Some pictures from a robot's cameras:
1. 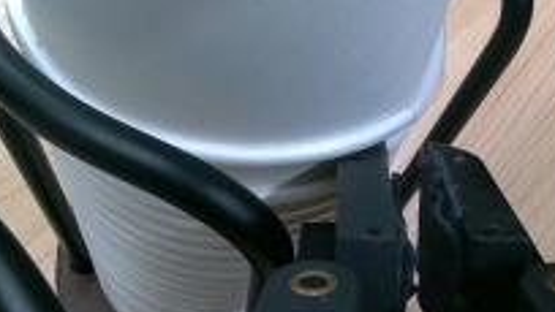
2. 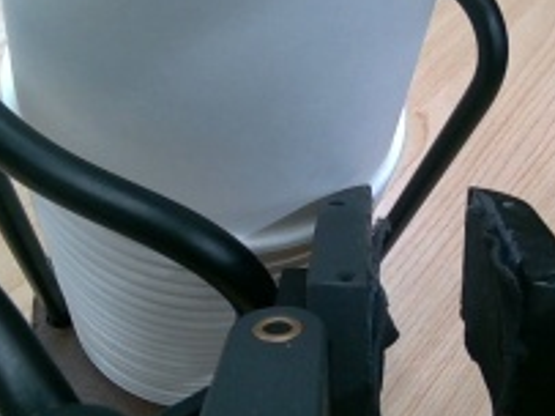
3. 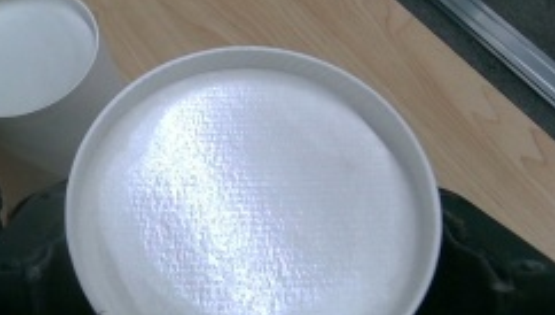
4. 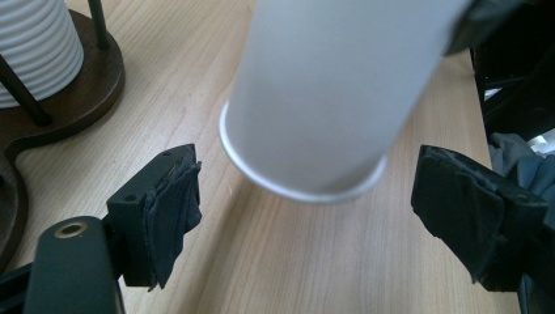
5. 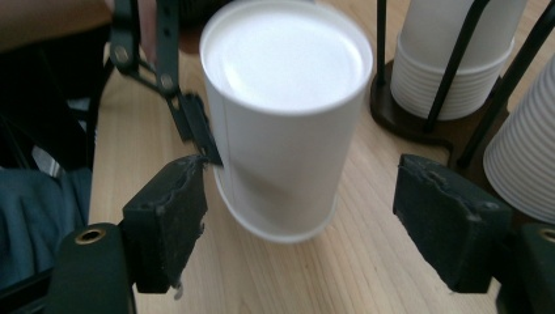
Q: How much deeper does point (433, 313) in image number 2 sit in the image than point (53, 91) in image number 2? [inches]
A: roughly 4.9 inches
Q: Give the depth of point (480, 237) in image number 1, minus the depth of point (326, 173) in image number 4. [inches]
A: -1.0 inches
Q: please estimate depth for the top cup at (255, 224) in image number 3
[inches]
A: roughly 3.1 inches
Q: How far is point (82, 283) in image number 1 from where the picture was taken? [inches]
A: roughly 7.2 inches
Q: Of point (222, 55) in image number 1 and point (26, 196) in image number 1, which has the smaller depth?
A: point (222, 55) in image number 1
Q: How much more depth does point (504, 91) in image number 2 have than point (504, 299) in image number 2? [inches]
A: roughly 8.4 inches
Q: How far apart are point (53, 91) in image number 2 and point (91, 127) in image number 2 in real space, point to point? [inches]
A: roughly 0.3 inches
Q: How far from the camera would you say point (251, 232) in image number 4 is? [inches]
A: roughly 6.4 inches
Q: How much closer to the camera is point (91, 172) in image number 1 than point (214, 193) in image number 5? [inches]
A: 6.1 inches
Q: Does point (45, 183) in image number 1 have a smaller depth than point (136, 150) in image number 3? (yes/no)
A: no
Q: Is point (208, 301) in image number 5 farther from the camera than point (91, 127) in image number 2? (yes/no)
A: yes
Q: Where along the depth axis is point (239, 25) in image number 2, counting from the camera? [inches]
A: roughly 3.0 inches
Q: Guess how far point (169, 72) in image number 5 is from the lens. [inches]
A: roughly 5.3 inches
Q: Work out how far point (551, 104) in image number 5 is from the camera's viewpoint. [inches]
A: roughly 5.4 inches
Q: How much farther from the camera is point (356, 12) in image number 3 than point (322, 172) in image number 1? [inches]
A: 11.3 inches
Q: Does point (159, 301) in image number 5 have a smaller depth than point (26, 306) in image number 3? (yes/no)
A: no
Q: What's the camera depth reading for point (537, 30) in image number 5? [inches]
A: roughly 4.9 inches
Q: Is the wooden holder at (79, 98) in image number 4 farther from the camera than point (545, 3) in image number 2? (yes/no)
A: no
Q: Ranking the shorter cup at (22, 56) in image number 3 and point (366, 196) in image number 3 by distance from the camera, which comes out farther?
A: the shorter cup at (22, 56) in image number 3
